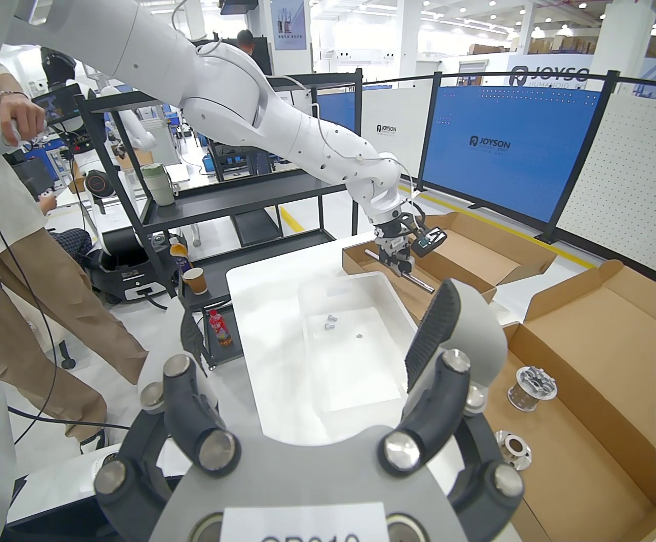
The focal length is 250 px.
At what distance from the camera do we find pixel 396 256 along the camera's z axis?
0.57 m

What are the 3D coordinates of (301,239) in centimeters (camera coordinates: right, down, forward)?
(-9.7, -13.6, 133.5)

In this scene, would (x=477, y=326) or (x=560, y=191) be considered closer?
(x=477, y=326)

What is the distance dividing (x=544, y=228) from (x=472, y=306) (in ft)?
8.30

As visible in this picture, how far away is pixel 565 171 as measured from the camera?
163.9 cm

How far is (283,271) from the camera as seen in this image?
712mm

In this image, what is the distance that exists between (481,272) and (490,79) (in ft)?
8.32

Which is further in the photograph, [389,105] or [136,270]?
[389,105]

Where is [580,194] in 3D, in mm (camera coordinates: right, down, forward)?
(1852, -500, 1595)

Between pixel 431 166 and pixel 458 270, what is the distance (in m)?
2.58

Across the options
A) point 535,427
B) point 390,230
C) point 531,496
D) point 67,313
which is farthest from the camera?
point 67,313

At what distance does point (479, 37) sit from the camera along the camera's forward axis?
12.548ft

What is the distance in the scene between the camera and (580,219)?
1.63 meters

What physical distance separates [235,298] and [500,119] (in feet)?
8.30

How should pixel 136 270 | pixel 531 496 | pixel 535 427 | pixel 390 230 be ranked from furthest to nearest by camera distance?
pixel 136 270 > pixel 390 230 > pixel 535 427 > pixel 531 496

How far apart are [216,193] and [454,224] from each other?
94.5 centimetres

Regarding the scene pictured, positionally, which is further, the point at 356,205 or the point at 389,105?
the point at 389,105

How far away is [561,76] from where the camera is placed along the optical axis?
5.124ft

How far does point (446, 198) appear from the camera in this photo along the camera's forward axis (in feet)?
8.92

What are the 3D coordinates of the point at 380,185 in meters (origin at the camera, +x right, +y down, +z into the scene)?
(0.124, -0.161, 0.497)

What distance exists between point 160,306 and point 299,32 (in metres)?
4.02

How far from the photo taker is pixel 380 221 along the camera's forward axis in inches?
21.26

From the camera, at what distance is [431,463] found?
33.0 centimetres
